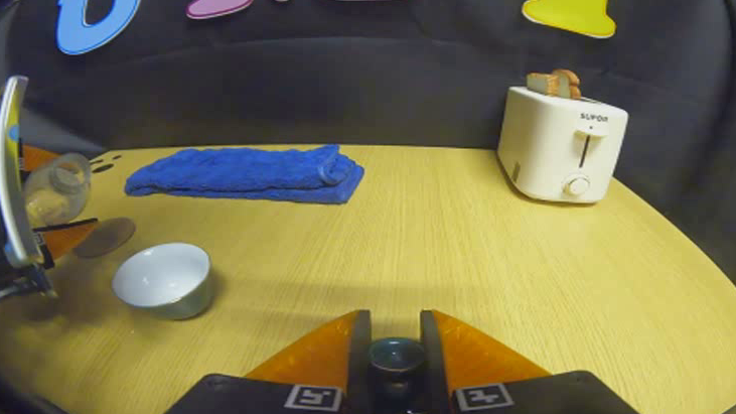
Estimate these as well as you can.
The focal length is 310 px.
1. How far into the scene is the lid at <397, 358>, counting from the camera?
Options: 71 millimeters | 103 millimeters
103 millimeters
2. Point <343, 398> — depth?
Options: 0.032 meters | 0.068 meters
0.068 meters
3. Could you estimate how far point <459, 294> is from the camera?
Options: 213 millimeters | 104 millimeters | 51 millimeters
213 millimeters
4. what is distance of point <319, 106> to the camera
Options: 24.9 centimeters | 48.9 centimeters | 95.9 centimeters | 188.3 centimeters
48.9 centimeters
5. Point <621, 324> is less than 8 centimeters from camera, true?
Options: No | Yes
No
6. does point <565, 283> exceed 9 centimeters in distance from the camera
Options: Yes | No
Yes
